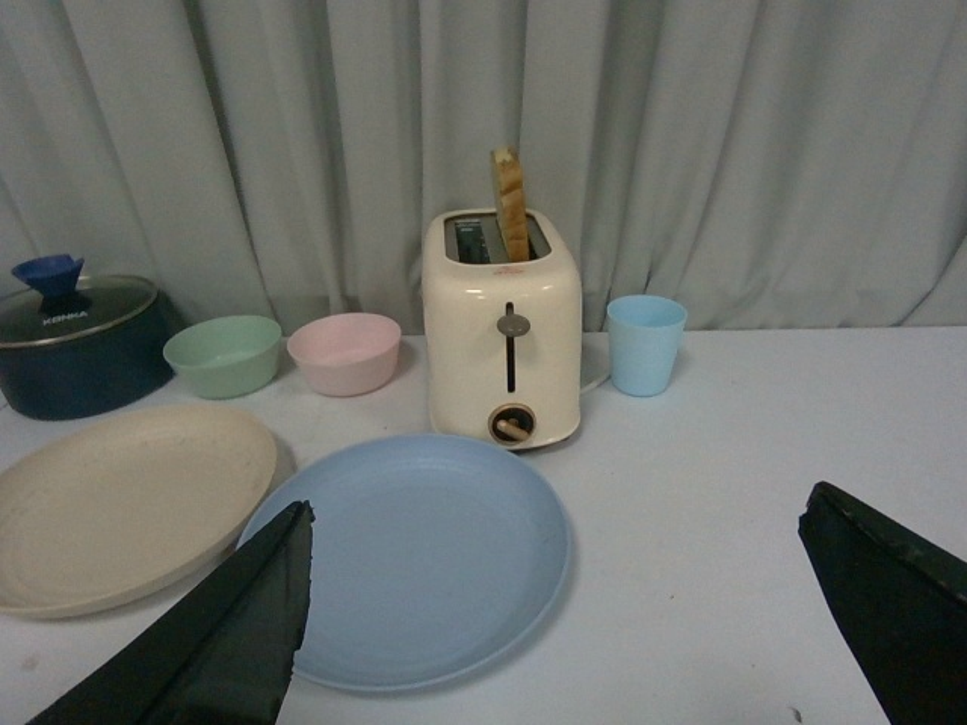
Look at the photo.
Toward the beige plate at column 129, row 502 in the image: is the toaster moved up or down?
down
Would you say the toaster is narrower than 17 cm? Write 1 for yes and 0 for no.
1
Should the blue plate at column 441, row 536 go down or up in the frame in order to reach the toaster?
up
Going by the photo, to move the blue plate at column 441, row 536 to where the beige plate at column 129, row 502 is, would you go right or left?
left
Which direction, right or left, would a robot push the beige plate at column 129, row 502 to get it to the toaster?
right
